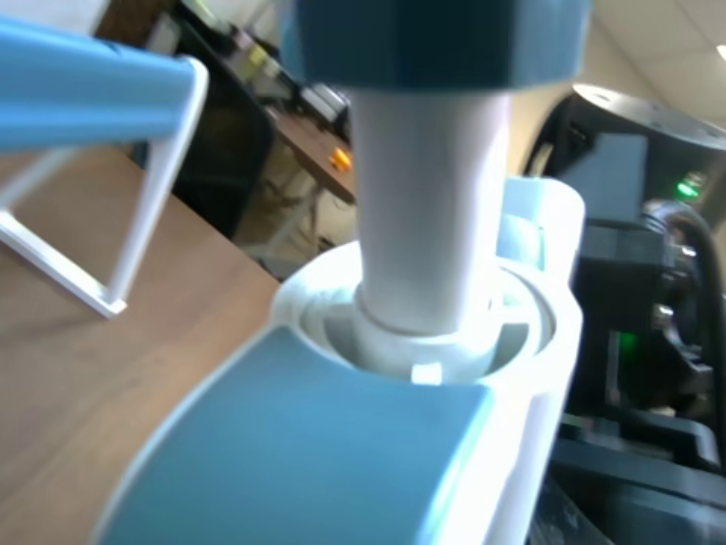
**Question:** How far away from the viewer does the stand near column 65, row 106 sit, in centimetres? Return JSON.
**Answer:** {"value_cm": 32.5}

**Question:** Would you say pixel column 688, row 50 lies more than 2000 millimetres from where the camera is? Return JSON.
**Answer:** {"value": true}

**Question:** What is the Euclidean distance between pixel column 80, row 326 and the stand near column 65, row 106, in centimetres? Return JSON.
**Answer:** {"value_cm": 28.7}

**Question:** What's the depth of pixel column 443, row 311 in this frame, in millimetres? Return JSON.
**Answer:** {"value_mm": 77}

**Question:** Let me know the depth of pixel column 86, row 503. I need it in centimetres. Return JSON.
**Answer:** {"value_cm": 40.1}

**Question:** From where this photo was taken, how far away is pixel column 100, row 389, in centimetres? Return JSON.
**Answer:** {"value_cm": 49.3}

